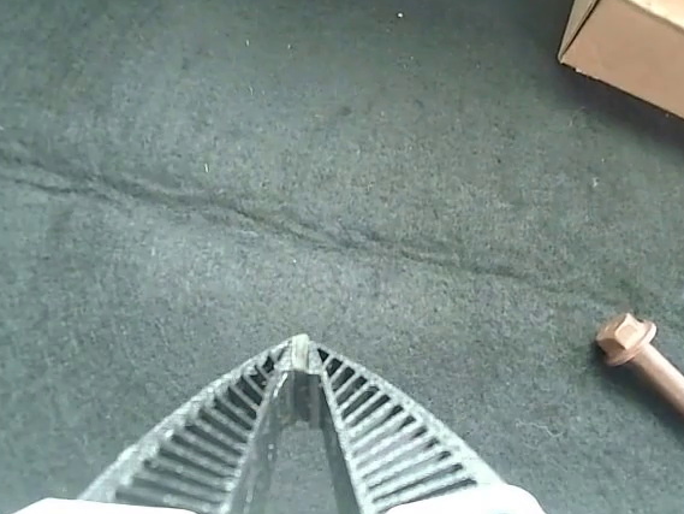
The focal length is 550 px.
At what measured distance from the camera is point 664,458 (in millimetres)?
209

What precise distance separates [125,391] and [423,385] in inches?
4.19

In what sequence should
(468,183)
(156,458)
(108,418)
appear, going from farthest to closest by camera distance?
(468,183) → (108,418) → (156,458)

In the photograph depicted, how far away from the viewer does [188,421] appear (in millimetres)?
95

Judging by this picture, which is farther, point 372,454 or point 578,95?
point 578,95

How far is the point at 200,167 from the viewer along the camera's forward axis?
23.3cm

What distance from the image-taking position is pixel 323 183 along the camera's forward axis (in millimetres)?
244

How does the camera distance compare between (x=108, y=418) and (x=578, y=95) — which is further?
(x=578, y=95)

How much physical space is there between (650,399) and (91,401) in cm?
21.1

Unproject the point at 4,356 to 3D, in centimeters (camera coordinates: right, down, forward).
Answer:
(-11.5, 3.4, 18.7)

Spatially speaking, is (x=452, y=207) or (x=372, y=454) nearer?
(x=372, y=454)

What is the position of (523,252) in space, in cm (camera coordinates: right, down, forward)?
(8.2, -0.2, 24.6)

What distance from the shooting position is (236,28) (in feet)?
0.885

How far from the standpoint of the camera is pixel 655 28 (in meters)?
0.256

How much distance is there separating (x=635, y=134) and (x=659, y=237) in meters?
0.063

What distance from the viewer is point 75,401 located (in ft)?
0.603

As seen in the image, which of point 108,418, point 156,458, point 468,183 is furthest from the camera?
point 468,183

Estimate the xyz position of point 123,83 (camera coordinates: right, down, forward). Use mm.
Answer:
(-96, -76, 241)

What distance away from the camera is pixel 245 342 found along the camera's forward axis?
20.0cm

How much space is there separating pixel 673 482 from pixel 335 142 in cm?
19.6

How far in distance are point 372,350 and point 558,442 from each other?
0.078 metres

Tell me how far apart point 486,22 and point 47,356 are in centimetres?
27.1

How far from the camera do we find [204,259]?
21.3 centimetres
